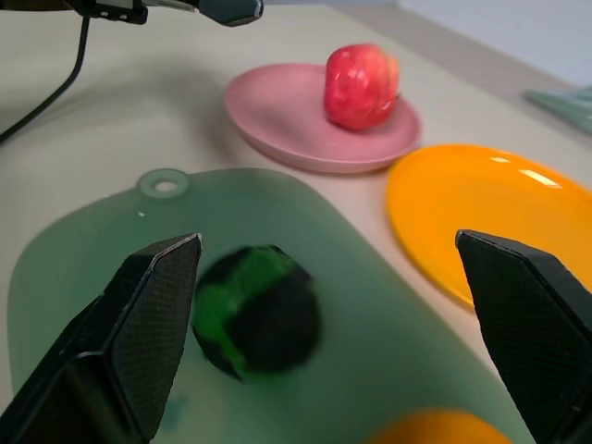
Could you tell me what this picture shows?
A gripper with two dark fingers is over a green cutting board holding a round green and black object and part of something orange, with a red apple-like fruit on a pink plate and an empty orange-yellow plate nearby.

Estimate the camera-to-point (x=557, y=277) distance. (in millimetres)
68 mm

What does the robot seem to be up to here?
It seems to be reaching its gripper toward a round green and black object on a cutting board.

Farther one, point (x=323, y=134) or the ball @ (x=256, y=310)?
point (x=323, y=134)

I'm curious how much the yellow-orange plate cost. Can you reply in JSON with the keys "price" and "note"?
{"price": null, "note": "The price can't be told from the photo."}

